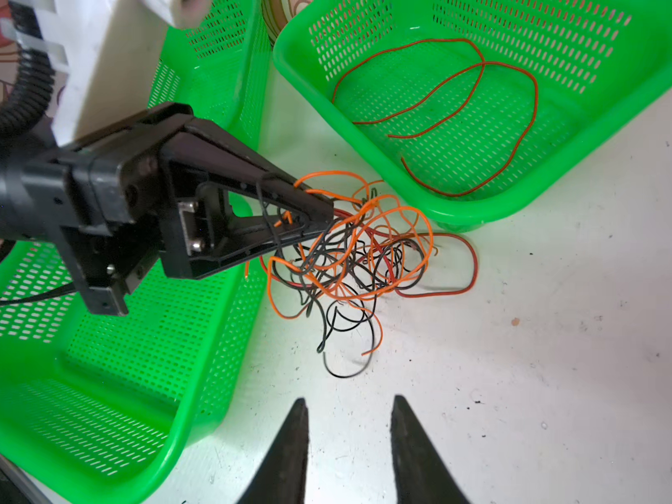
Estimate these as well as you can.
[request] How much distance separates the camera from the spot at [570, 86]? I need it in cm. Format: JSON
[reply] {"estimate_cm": 29.9}
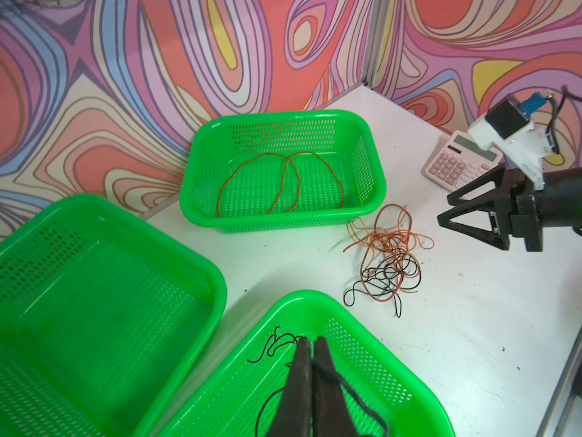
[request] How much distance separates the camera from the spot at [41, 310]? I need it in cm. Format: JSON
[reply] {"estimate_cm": 46.1}
